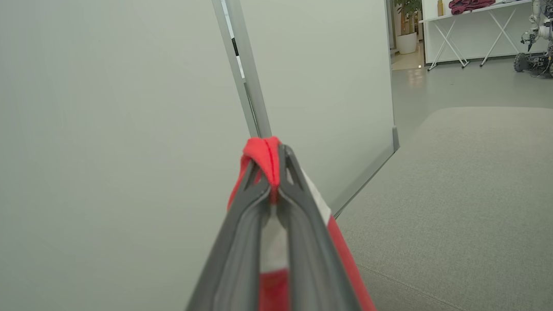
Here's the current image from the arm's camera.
how far away is the partition wall @ (x=66, y=116) from the camera in this shot
(in cm) -> Roughly 42.7 centimeters from the viewpoint.
Distance of point (x=353, y=147) from the lens? (in cm) -> About 120.2 centimeters.
is point (x=135, y=104) behind point (x=207, y=177) depth-wise
(yes/no) -> No
Find the distance between point (x=196, y=107) and the camera. (in cm) -> The camera is 61.9 centimeters from point (x=196, y=107).
farther from camera: point (x=87, y=222) or point (x=23, y=28)? -> I think point (x=87, y=222).
If I drew a straight line from the partition wall @ (x=66, y=116) to point (x=207, y=177), how long would it be? (in cm) -> 34.1 centimeters or so.
Find the depth of point (x=85, y=107). (in cm) -> Close to 44.7 centimeters.
